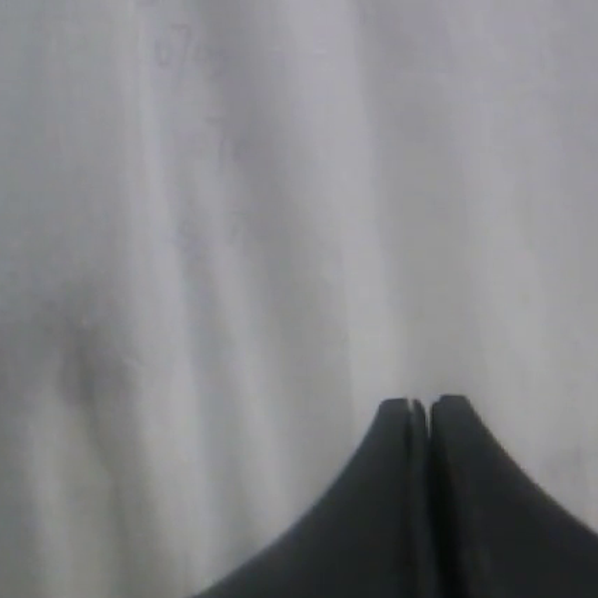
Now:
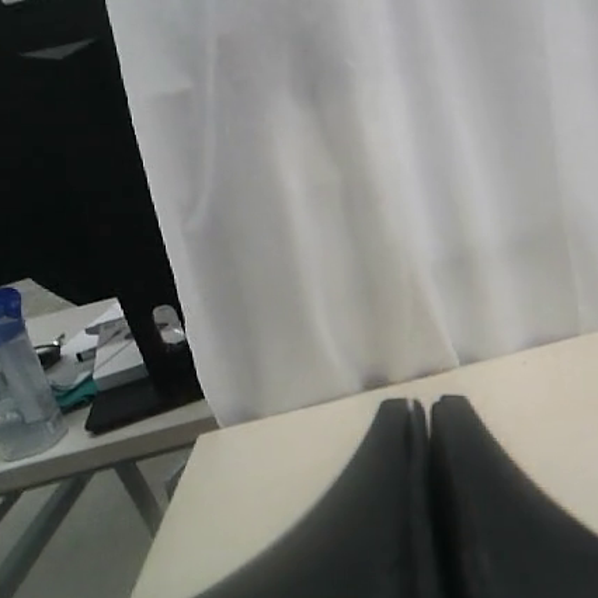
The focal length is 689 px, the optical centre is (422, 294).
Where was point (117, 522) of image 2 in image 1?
out of view
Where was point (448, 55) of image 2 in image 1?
[244, 351]
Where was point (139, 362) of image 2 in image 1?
out of view
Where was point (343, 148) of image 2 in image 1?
[115, 450]
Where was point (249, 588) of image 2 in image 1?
on the gripper
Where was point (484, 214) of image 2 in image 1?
[275, 508]
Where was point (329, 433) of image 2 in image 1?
out of view
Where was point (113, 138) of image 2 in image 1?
out of view
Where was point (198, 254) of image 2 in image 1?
out of view
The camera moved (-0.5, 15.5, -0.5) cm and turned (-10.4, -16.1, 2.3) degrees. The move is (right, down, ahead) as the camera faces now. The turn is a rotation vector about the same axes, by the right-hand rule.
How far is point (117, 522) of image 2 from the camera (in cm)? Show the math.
Match in image 1: out of view, so can't triangulate
Depth by eye ≈ 153.6 cm
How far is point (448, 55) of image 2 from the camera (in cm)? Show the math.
Match in image 1: (244, 351)
Lens distortion: small
Corrected for the turn = (244, 351) rotated by (10.4, 16.1, -2.3) degrees = (442, 228)
Shift in y = 228 - 55 = 173 px
Pixels from centre = 228 - 294 = -66 px
Depth = (focal length * move down - pixels from centre * move ahead) / shift = (689 * 15.5 - (-66) * (-0.5)) / 173 = (10679.5 - 33) / 173 = 10646.5 / 173 = 61.5 cm
